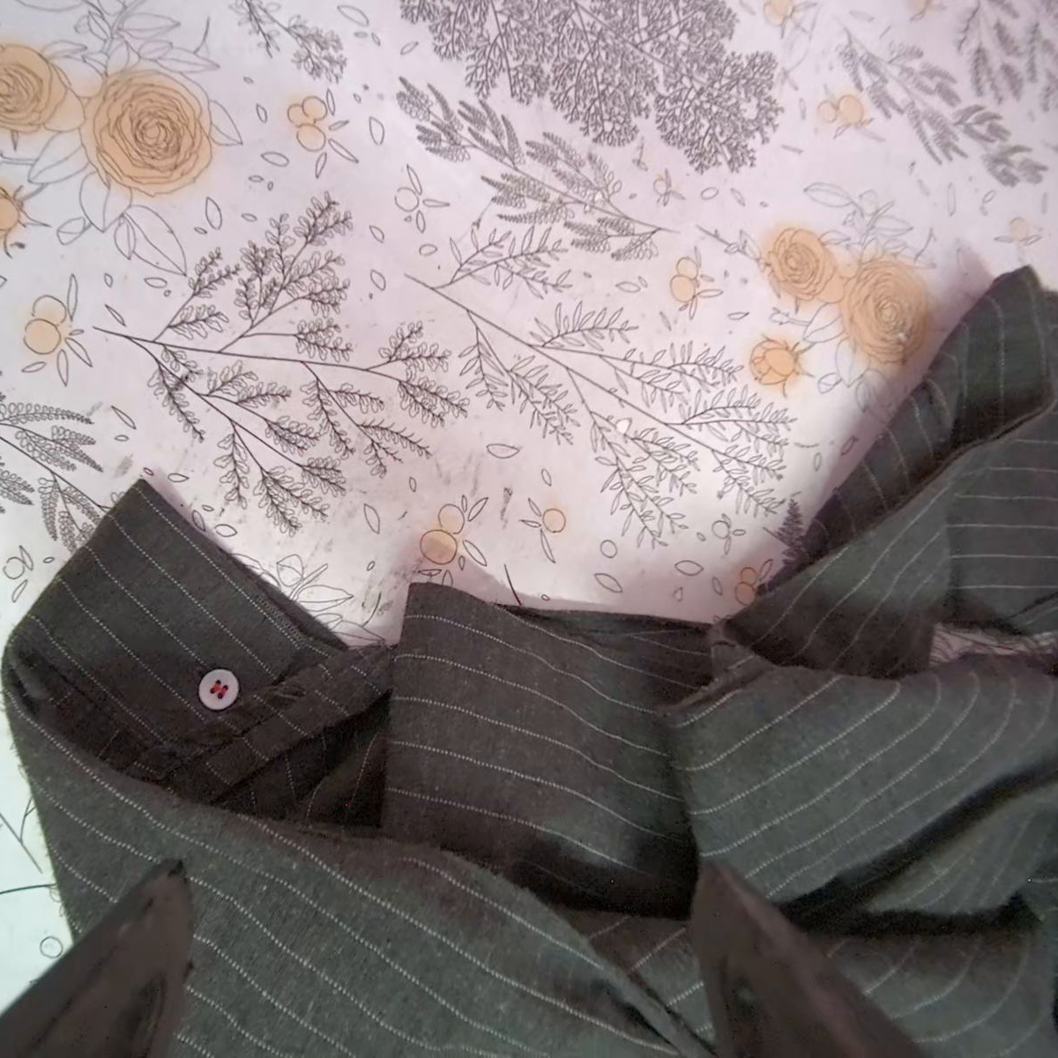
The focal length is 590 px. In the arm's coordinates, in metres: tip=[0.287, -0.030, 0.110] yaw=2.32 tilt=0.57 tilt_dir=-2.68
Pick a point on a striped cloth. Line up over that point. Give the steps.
Striped cloth: pixel (448, 809)
Going straight down, the gripper lands at: (393, 775)
Error right in the image: about 0.014 m
Error up in the image: about -0.009 m
Image right, in the arm's axes = (cos(yaw), sin(yaw)) = (cos(2.32), sin(2.32)) = (-0.681, 0.732)
Image up, in the arm's axes = (-sin(yaw), cos(yaw)) = (-0.732, -0.681)
Move = error right * image right + error up * image up = 0.014 * (-0.681, 0.732) + (-0.009) * (-0.732, -0.681) = (-0.003, 0.016) m
Target = tip + move = (0.287, -0.030) + (-0.003, 0.016) = (0.284, -0.014) m
Length of the move = sqrt((-0.003)^2 + 0.016^2) = 0.016 m
Already lined up (within 0.02 m)? 0.016 < 0.02, so yes
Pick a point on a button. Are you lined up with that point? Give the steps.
Button: pixel (219, 689)
Going straight down, the gripper lands at: (393, 775)
Error right in the image: about -0.052 m
Error up in the image: about 0.019 m
Image right, in the arm's axes = (cos(yaw), sin(yaw)) = (cos(2.32), sin(2.32)) = (-0.681, 0.732)
Image up, in the arm's axes = (-sin(yaw), cos(yaw)) = (-0.732, -0.681)
Move = error right * image right + error up * image up = -0.052 * (-0.681, 0.732) + 0.019 * (-0.732, -0.681) = (0.022, -0.051) m
Target = tip + move = (0.287, -0.030) + (0.022, -0.051) = (0.309, -0.081) m
Length of the move = sqrt(0.022^2 + (-0.051)^2) = 0.056 m
Lined up (within 0.02 m)? 0.056 >= 0.02, so no
